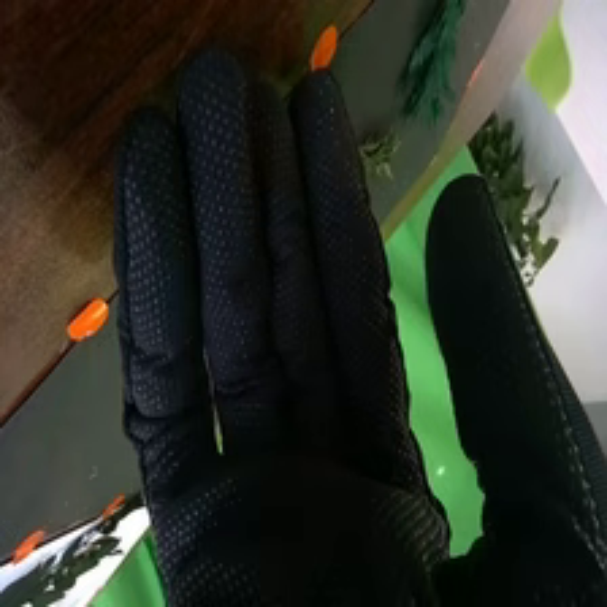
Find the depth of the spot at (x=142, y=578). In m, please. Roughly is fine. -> 1.29
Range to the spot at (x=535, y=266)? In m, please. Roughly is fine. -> 2.80
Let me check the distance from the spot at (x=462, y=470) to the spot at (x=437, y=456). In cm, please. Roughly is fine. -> 11
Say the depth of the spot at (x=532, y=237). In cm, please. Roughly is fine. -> 277
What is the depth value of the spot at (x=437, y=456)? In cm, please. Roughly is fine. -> 131
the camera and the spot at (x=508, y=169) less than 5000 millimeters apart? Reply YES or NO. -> YES
